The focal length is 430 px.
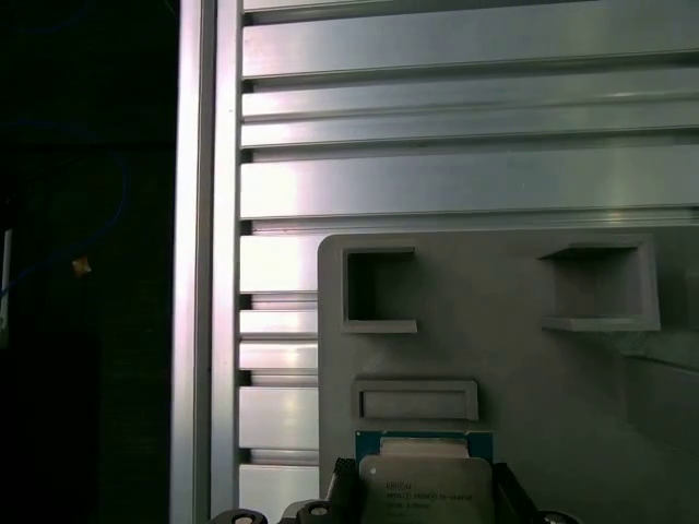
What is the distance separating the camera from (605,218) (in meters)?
0.219

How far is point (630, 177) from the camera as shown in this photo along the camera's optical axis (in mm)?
219

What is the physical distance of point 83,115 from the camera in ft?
3.919

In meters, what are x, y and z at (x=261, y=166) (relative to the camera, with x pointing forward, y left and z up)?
(0.229, 0.047, 0.054)

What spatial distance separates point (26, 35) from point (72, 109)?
27.3cm

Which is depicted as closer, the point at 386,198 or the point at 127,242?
the point at 386,198

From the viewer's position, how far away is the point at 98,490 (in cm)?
114.3

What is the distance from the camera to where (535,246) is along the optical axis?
21.2 centimetres

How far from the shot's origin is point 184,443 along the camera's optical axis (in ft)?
0.723

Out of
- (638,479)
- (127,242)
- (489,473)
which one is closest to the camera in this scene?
(489,473)

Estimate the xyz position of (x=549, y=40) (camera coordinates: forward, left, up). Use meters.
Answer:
(0.222, -0.104, 0.118)

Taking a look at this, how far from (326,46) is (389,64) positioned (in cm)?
3.6

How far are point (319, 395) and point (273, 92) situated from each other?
162 millimetres

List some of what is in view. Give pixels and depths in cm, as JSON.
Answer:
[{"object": "cpu", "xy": [425, 478], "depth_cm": 14.1}, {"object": "tray", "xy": [492, 284], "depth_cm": 21.5}]

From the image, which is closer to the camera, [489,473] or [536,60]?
[489,473]

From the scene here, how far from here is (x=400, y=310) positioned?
216 mm

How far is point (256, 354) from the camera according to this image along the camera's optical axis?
0.225 meters

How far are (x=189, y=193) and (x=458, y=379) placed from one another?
0.168 metres
